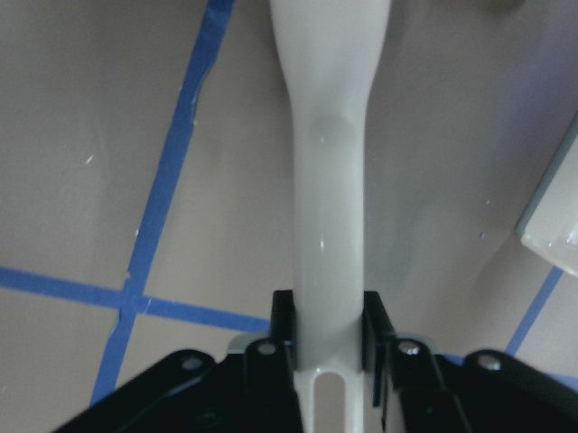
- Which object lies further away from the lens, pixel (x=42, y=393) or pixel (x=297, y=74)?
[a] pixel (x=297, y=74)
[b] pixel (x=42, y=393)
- [b] pixel (x=42, y=393)
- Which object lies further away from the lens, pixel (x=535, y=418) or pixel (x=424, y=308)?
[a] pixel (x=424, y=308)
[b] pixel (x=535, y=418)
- [a] pixel (x=424, y=308)
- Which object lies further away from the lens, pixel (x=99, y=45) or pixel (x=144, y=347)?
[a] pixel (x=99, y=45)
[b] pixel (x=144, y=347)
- [b] pixel (x=144, y=347)
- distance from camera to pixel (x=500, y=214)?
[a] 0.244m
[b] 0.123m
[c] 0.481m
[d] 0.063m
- [a] 0.244m
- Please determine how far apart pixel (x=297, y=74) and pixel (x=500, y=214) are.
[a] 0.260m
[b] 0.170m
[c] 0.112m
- [b] 0.170m
